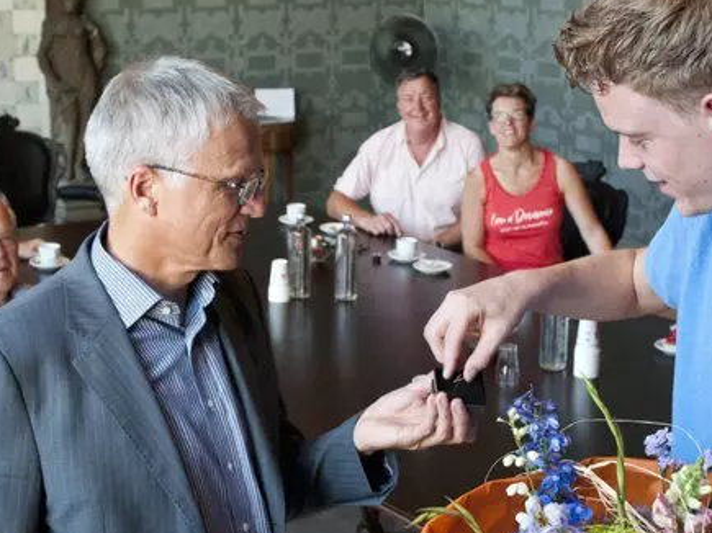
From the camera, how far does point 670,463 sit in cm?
152

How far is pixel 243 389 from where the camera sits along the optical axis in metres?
2.12

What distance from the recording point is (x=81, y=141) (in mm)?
7964

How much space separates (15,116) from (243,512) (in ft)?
20.3

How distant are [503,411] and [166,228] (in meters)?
1.58

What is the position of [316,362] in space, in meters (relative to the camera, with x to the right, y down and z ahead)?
(-0.11, 0.28, 3.93)

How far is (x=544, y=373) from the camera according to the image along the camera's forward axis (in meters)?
3.76

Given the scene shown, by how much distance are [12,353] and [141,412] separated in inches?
7.9

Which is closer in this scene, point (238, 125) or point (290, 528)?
point (238, 125)

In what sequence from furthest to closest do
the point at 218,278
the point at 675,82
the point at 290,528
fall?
the point at 290,528
the point at 218,278
the point at 675,82

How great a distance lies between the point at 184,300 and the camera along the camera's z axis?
2.14 metres

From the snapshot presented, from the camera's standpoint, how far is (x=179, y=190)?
80.7 inches

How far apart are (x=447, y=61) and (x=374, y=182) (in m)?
3.11

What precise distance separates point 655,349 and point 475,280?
0.96 meters

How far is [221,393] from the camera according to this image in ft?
6.92

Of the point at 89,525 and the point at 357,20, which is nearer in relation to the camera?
the point at 89,525

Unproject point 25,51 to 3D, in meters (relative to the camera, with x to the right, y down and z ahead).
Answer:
(-1.89, -1.23, 7.87)

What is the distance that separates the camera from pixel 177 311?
2.09m

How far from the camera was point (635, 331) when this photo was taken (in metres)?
4.16

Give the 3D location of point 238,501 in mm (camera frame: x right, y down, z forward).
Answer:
(-181, 361, 2092)

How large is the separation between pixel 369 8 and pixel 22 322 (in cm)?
743

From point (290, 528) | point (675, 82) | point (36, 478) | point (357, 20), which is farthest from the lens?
point (357, 20)

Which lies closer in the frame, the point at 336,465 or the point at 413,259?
the point at 336,465
